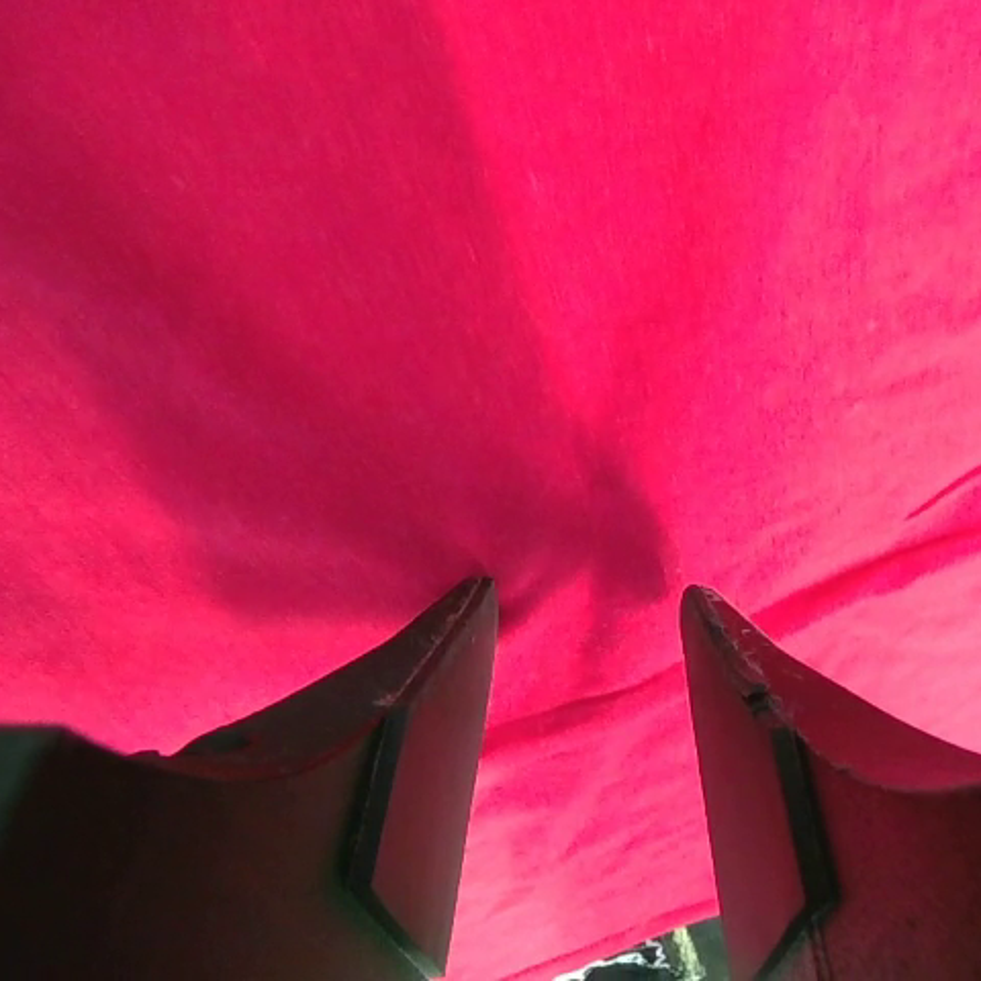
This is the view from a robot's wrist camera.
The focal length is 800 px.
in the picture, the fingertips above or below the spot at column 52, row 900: above
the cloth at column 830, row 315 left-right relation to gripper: right
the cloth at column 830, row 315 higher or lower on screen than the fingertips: higher
